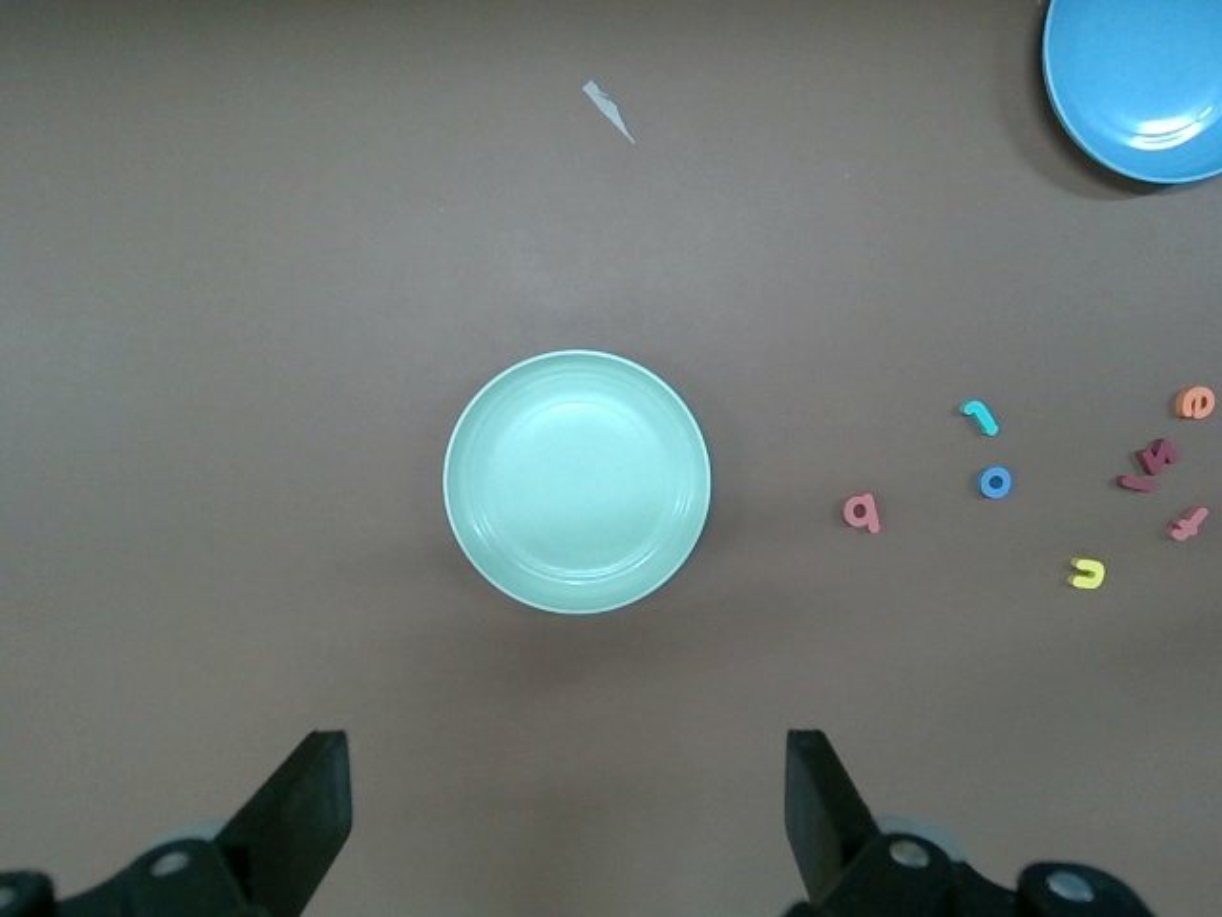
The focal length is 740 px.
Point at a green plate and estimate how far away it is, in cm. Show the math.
Pixel: (579, 476)
Endpoints: (443, 482), (709, 482)
Apparent size = 709 - 443 = 266 px
Physical size ≈ 19.7 cm
Distance from the camera = focal length · physical size / apparent size = 740 · 19.7 / 266 = 54.8 cm
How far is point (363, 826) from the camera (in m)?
0.60
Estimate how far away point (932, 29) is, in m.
0.54
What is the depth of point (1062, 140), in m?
0.55
